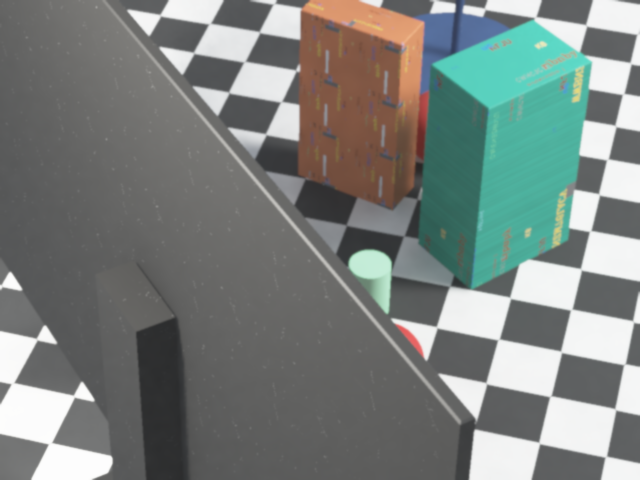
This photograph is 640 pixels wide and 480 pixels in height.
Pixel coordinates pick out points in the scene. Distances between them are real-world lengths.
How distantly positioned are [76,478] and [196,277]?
14.82 inches

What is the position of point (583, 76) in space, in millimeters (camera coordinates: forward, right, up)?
(1421, 203, 126)

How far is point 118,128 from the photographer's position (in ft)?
3.43

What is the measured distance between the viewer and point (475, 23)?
5.717 feet

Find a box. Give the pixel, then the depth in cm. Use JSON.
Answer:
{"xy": [359, 99], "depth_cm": 150.7}

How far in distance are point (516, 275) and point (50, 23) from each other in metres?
0.54

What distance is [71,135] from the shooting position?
1131 mm

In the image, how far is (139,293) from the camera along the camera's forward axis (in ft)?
3.52

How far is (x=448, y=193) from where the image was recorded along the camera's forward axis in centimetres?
146.2

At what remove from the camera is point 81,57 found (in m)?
1.06

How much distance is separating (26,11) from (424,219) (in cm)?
47.8

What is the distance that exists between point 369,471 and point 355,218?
0.69 meters

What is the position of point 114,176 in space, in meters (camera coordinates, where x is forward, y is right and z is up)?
(1.081, -0.120, 0.037)

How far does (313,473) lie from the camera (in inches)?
37.19

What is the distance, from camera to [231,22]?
5.801ft

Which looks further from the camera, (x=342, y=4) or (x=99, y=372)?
(x=342, y=4)

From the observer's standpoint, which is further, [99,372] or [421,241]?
[421,241]

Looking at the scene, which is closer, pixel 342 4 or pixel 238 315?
pixel 238 315
